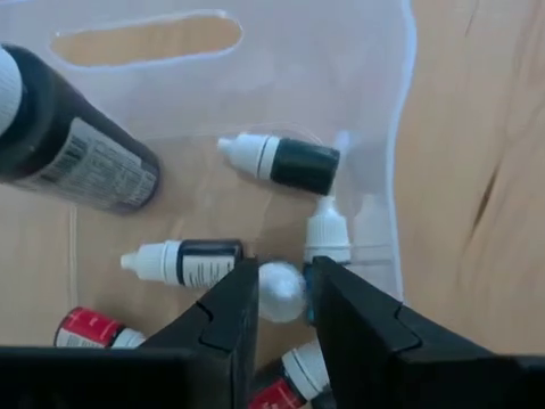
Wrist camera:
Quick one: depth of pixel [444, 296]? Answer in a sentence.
The range from the camera to pixel [444, 296] is 6.1 inches.
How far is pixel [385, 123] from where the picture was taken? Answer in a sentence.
Measured from the camera, pixel [385, 123] is 6.5 inches away.
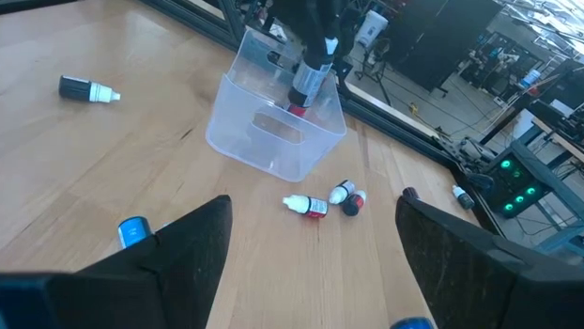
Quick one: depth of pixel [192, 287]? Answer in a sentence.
The range from the camera to pixel [192, 287] is 2.9 inches.
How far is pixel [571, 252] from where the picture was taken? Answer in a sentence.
Measured from the camera, pixel [571, 252] is 112.0 inches away.
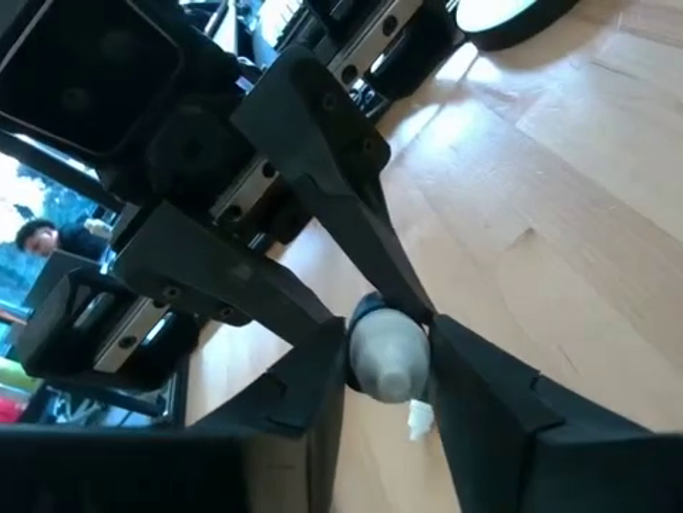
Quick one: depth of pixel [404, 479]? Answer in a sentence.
The range from the camera to pixel [404, 479] is 12.0 inches.
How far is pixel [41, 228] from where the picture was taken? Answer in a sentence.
Measured from the camera, pixel [41, 228] is 98.5 inches away.
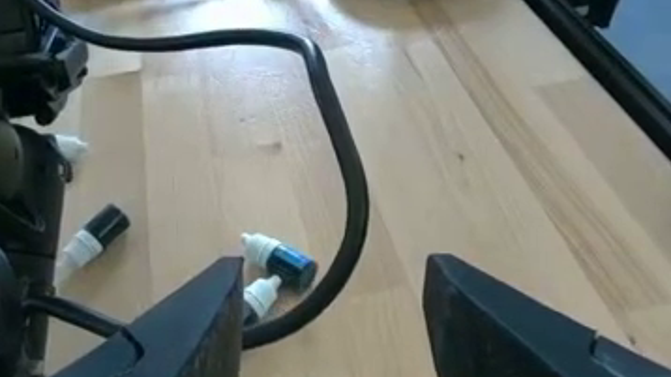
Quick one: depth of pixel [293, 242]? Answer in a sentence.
The range from the camera to pixel [293, 242] is 14.3 inches.
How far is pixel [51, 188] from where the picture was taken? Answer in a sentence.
Measured from the camera, pixel [51, 188] is 10.5 inches away.
